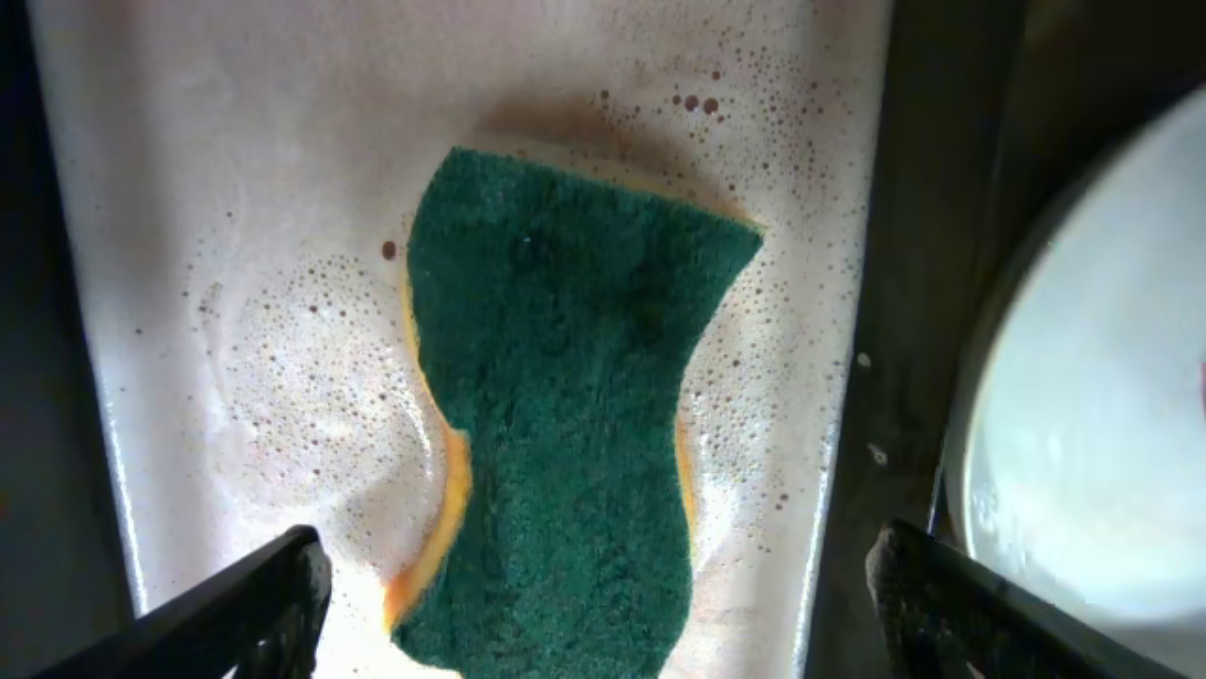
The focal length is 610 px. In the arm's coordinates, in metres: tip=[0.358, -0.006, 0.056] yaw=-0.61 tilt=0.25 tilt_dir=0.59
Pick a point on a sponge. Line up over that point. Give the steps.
Sponge: pixel (566, 415)
Going straight down, the gripper lands at: (585, 470)
Offset right in the image ≈ -0.004 m
Offset up in the image ≈ 0.012 m
Image right, in the arm's axes = (cos(yaw), sin(yaw)) = (cos(-0.61), sin(-0.61)) = (0.820, -0.573)
Image up, in the arm's axes = (-sin(yaw), cos(yaw)) = (0.573, 0.820)
Move = offset right × image right + offset up × image up = -0.004 × (0.820, -0.573) + 0.012 × (0.573, 0.820) = (0.004, 0.012) m
New position = tip + move = (0.358, -0.006) + (0.004, 0.012) = (0.362, 0.006) m
Distance to move = √(0.004² + 0.012²) = 0.013 m
Already lined up (within 0.02 m)? 0.013 < 0.02, so yes
